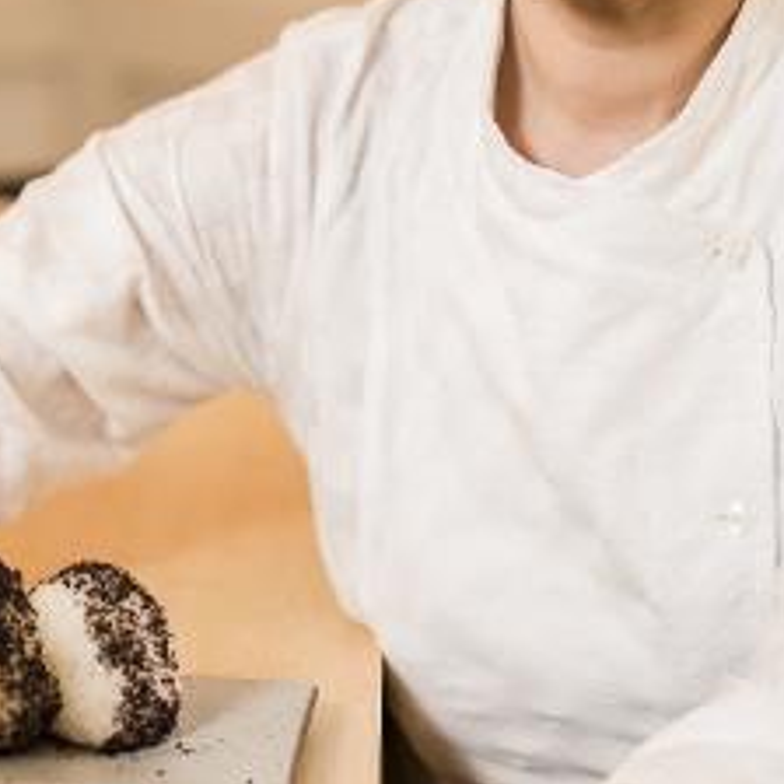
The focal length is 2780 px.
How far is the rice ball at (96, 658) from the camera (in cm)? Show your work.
Opposite edges: (88, 561), (125, 754)
Physical size ≈ 10.5 cm
Size in pixels = sqrt((125 - 88)^2 + (754 - 561)^2) = 197 px
Distance from the camera = focal length * physical size / size in pixels = 2780 * 10.5 / 197 = 148.2 cm
